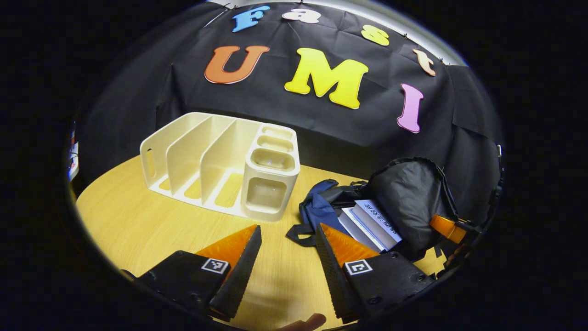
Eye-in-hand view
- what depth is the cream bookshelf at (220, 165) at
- 0.351 metres
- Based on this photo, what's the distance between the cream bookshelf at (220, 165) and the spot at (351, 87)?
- 0.626 metres
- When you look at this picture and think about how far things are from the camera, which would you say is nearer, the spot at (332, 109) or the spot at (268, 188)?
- the spot at (268, 188)
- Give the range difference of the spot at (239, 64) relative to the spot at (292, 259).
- 0.274 metres
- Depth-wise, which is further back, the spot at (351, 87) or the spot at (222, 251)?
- the spot at (351, 87)
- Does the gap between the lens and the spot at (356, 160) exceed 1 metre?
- no
